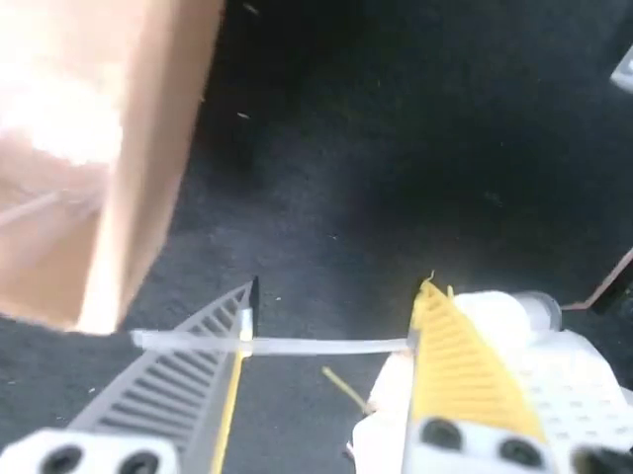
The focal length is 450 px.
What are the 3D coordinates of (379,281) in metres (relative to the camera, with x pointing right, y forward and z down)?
(0.027, 0.167, 0.019)

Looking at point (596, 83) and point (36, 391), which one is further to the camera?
point (36, 391)

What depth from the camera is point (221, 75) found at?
0.142 meters

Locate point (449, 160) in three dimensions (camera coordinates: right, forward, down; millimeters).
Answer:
(47, 148, -23)

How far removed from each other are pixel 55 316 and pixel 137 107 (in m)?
0.058

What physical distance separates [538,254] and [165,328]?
143 mm

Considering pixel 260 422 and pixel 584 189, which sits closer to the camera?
pixel 584 189

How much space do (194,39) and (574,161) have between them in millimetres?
122

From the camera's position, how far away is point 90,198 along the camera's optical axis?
0.157 meters

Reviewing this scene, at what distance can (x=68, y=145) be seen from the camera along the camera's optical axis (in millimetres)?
150

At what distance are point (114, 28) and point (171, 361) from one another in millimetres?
103

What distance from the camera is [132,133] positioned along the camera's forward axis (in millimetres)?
92

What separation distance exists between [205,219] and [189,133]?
0.106 ft

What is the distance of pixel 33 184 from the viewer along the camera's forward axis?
0.155 m

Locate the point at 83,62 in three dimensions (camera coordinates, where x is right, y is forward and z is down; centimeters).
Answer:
(-6.9, 14.1, -5.3)

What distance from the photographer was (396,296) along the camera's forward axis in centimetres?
16.9

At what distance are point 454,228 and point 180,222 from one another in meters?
0.097

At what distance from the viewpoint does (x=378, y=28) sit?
5.27 inches

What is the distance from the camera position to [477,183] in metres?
0.150

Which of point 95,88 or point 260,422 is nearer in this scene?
point 95,88

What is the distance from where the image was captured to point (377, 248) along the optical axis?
0.162 metres
